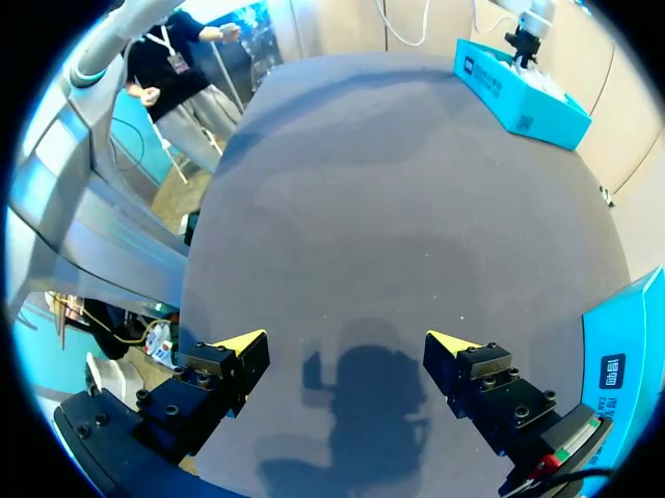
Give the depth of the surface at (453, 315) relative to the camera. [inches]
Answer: 8.9 inches
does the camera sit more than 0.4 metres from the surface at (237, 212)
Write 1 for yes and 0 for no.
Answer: 0
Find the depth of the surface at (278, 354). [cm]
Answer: 23.1 centimetres
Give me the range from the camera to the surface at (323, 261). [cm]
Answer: 26.9 centimetres
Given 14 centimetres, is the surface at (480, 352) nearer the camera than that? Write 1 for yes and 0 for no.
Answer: 1
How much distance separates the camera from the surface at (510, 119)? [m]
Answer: 0.311 metres
